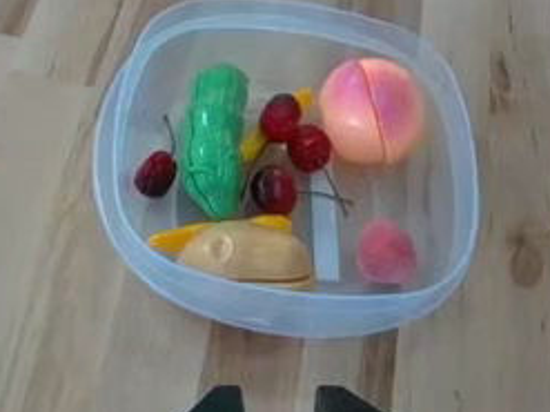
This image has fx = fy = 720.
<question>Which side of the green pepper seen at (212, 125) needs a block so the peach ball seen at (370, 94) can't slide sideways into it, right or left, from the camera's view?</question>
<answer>right</answer>
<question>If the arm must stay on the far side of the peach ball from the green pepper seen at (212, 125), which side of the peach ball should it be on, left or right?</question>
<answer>right</answer>
